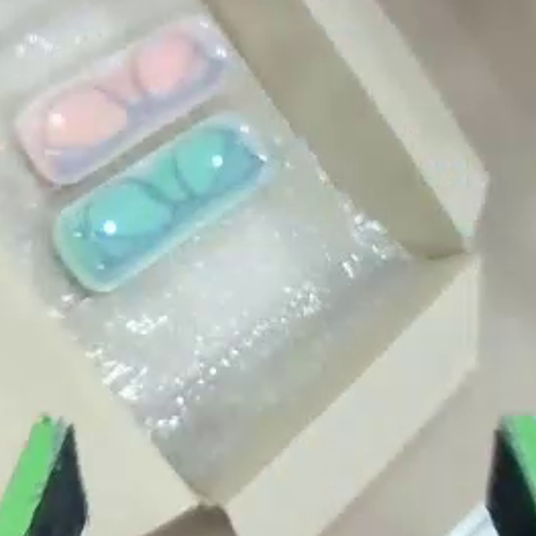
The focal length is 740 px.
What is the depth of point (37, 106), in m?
0.488
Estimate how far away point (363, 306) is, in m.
0.554
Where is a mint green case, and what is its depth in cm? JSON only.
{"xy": [123, 225], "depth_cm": 46.3}
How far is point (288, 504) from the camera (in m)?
0.406
